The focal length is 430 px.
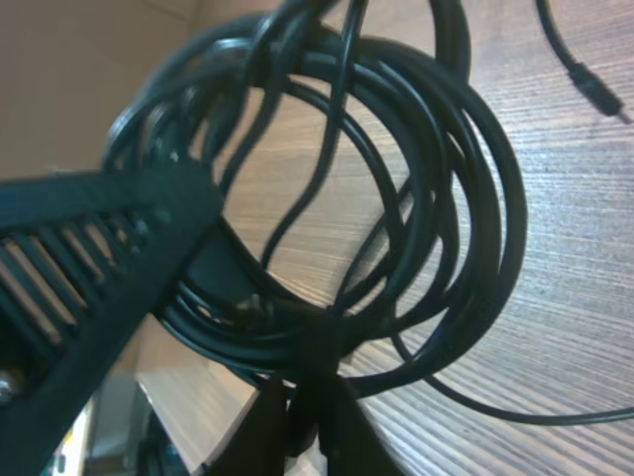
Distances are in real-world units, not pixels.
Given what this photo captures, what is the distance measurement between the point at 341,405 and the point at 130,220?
63 mm

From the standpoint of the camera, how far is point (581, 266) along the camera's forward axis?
0.20m

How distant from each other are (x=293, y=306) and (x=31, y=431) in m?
0.06

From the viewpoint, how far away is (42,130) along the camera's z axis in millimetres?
667

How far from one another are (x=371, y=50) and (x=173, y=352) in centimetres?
63.8

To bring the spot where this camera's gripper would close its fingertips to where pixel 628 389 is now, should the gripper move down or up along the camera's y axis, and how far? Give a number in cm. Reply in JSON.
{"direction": "down", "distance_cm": 3.0}

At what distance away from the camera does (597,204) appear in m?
0.20

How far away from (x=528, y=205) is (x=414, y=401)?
0.457ft

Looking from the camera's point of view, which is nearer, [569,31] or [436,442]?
[569,31]

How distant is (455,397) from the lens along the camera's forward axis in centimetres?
25.1

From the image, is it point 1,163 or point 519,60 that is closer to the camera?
point 519,60

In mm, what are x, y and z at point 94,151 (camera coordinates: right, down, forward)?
(-377, -147, 714)

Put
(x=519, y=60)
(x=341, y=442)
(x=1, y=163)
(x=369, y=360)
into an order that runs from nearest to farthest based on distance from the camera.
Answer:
(x=341, y=442) → (x=519, y=60) → (x=369, y=360) → (x=1, y=163)

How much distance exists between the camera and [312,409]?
0.09 meters

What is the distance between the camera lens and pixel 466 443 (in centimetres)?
24.2

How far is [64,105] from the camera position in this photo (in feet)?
2.23

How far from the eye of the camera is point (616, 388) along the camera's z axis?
0.19 m

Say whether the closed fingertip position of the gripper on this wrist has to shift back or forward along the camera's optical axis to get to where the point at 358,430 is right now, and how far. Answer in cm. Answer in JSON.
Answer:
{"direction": "back", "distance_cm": 2.9}

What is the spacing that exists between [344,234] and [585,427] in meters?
0.21

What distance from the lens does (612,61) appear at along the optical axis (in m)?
0.20

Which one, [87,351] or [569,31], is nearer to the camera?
[87,351]

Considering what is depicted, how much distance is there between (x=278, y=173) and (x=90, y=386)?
38.0cm

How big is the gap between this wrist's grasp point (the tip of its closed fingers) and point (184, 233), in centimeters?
4.8

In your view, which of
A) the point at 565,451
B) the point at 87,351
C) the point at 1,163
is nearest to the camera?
the point at 87,351

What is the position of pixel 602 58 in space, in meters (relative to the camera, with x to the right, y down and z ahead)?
(0.139, -0.087, 0.209)

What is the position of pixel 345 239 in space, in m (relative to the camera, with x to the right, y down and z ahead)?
(0.023, 0.002, 0.350)

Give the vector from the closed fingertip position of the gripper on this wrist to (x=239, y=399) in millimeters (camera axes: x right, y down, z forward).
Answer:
(-81, 141, 367)
